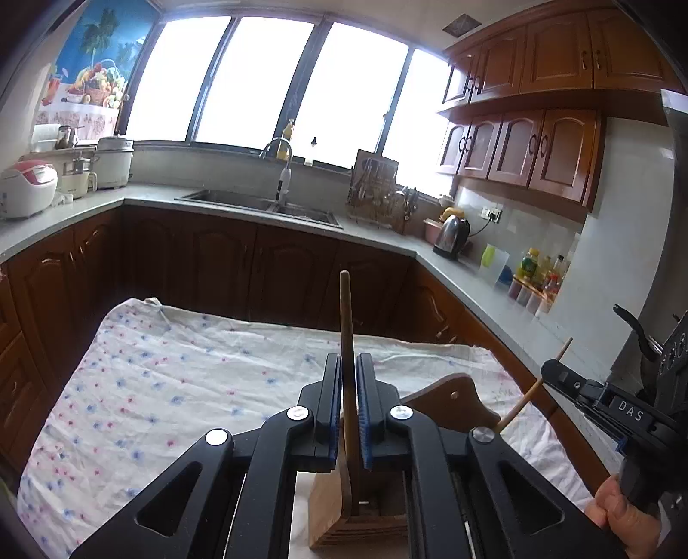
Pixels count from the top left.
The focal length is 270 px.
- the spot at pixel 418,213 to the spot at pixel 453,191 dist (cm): 49
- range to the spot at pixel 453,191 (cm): 183
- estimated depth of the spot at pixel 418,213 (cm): 162
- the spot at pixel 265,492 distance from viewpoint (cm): 4
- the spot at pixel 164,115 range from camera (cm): 120
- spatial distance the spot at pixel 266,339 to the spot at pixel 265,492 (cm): 36
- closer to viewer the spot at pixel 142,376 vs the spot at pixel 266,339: spot at pixel 142,376
